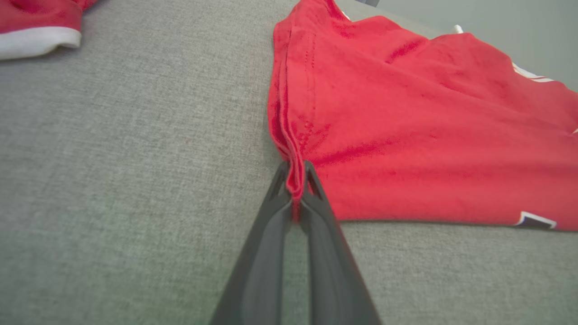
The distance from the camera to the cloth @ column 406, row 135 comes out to 14.0 cm.
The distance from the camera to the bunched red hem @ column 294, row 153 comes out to 10.4 cm.
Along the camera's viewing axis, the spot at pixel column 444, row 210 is 12.1 cm out.
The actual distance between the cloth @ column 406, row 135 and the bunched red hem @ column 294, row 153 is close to 8.2 cm.
